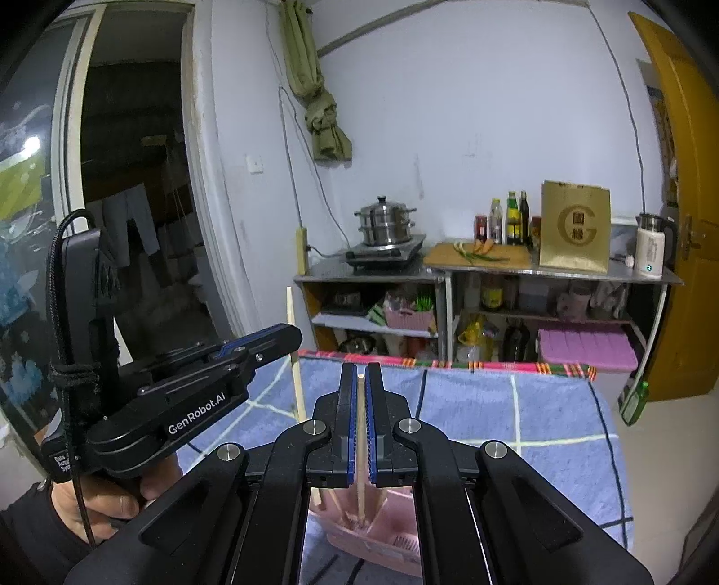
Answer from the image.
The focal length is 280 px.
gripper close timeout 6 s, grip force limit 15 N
How far off is the surface at [245, 118] from whoever took this picture? Measure in cm. Roughly is fine. Just the number.
=> 98
Depth to the blue checked towel at [516, 413], please. Measure in cm. Roughly is fine. Just the number.
=> 37
How far off is the surface at [201, 159] from whoever took this picture? Measure in cm. Roughly is fine. Just the number.
=> 93
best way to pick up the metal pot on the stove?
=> By both side handles, keeping it level.
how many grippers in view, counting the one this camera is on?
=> There are two grippers.
Find the distance between the surface at [187, 394] and the camera. Measure in cm. Roughly is fine. Just the number.
=> 9
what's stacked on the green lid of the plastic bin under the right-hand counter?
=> The bin's lid is pinkish purple, not green.
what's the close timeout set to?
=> The close timeout is 6 s.
